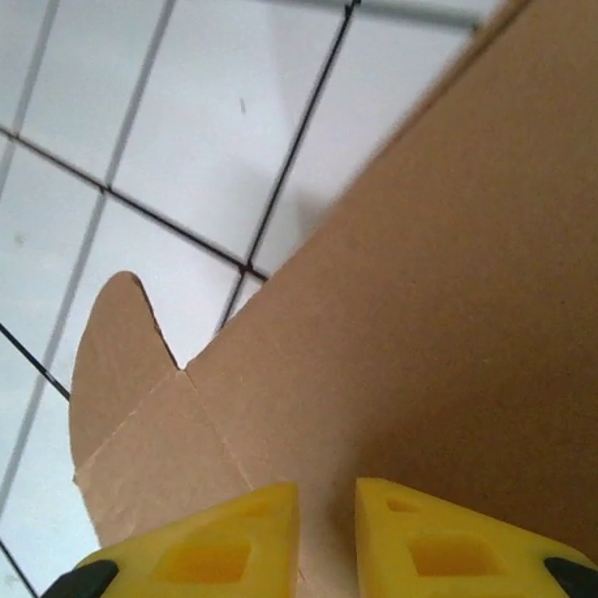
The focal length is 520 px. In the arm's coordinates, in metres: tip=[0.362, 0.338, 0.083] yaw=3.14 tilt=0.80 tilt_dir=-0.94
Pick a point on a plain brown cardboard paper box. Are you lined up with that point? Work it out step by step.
Plain brown cardboard paper box: pixel (441, 289)
Spot straight below the gripper: (353, 497)
Error right in the picture ≈ 0.020 m
Error up in the picture ≈ 0.039 m
Picture right, in the arm's axes = (cos(yaw), sin(yaw)) = (cos(3.14), sin(3.14)) = (-1.000, 0.002)
Picture up, in the arm's axes = (-sin(yaw), cos(yaw)) = (-0.002, -1.000)
Move = error right × picture right + error up × picture up = 0.020 × (-1.000, 0.002) + 0.039 × (-0.002, -1.000) = (-0.020, -0.039) m
Goal = tip + move = (0.362, 0.338) + (-0.020, -0.039) = (0.342, 0.299) m
Length of the move = √((-0.020)² + (-0.039)²) = 0.044 m
Lined up (within 0.02 m)? 0.044 ≥ 0.02, so no
